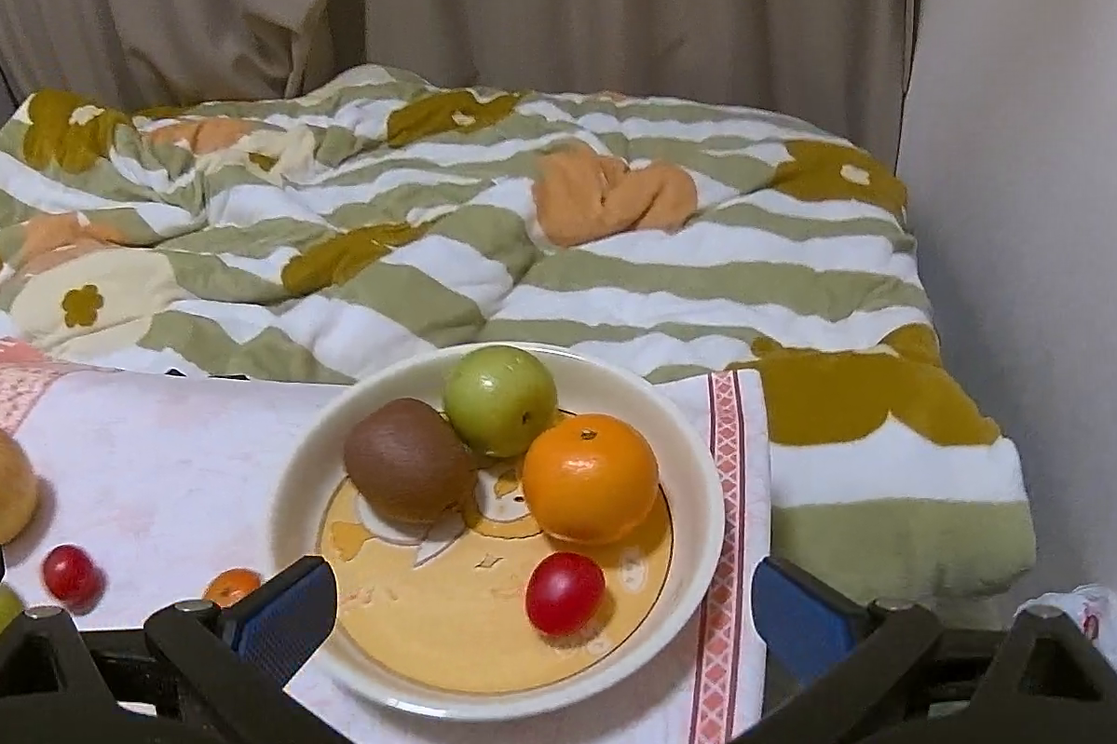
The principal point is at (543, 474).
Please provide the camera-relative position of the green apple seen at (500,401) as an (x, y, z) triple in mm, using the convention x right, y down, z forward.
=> (-18, -2, 318)
